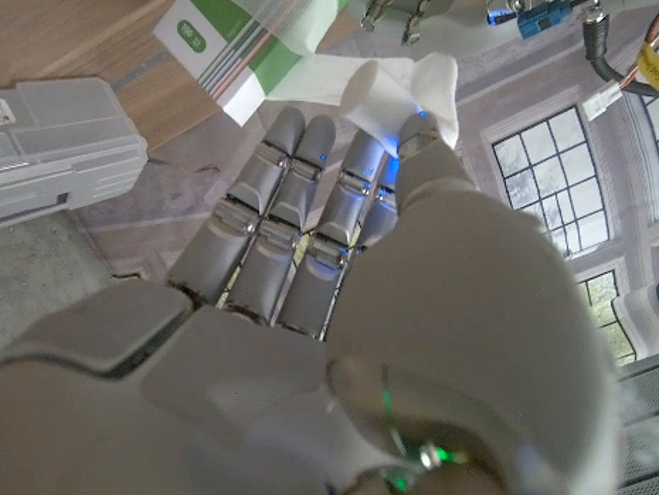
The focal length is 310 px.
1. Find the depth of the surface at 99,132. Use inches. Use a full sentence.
The depth of the surface at 99,132 is 14.0 in.
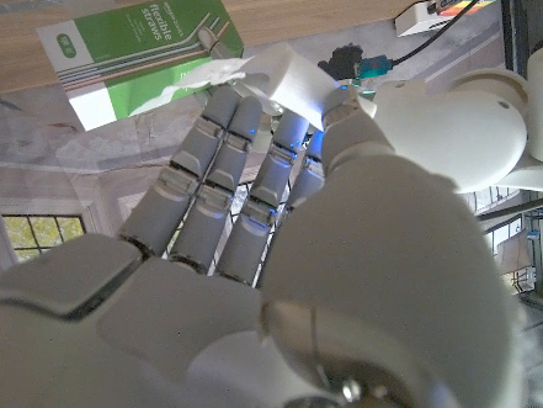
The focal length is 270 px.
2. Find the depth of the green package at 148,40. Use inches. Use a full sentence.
The depth of the green package at 148,40 is 11.1 in.
